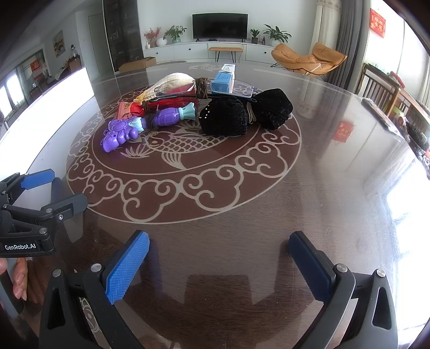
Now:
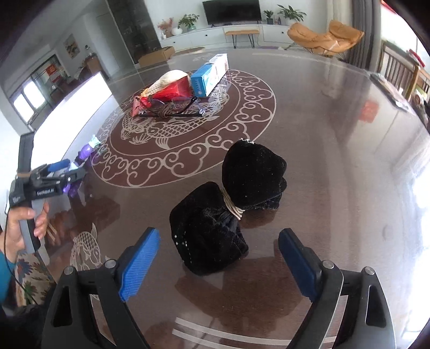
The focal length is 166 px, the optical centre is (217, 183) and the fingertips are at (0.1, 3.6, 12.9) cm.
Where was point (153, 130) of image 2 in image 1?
[155, 140]
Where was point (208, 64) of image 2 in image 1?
[224, 72]
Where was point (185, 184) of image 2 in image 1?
[223, 224]
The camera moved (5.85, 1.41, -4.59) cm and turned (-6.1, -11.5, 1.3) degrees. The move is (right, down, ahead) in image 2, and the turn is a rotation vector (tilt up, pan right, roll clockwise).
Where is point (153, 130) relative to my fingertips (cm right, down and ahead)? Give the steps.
Match in image 1: (155, 140)
Lens distortion: too large to triangulate
Depth by eye ≈ 22.0 cm
Right of the camera ≈ -9.4 cm
Down from the camera ≈ -7.9 cm
Offset = (right, down, depth) - fingertips = (-9.4, -7.9, 22.0) - (0.1, 3.6, 12.9) = (-9.5, -11.5, 9.1) cm
Between the fingers? no
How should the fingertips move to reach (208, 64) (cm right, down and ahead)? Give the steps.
Match in image 1: (224, 72)
Lens distortion: large, but it mostly cancels out here
Without the rotation = (224, 72) rotated by (6.1, 11.5, -1.3) degrees = (257, 40)
Shift in x = 257 - 208 = 49 px
Pixels from centre = 257 - 217 = 40 px
Depth = (focal length · move right - pixels from centre · move ahead) / shift = (166 · 5.85 - 40 · (-4.59)) / 49 = (971.1 - (-183.6)) / 49 = 1154.7 / 49 = 23.6 cm
Right of the camera ≈ -1.5 cm
Down from the camera ≈ -21.2 cm
Offset = (right, down, depth) - fingertips = (-1.5, -21.2, 23.6) - (0.1, 3.6, 12.9) = (-1.6, -24.8, 10.7) cm
Between the fingers? no
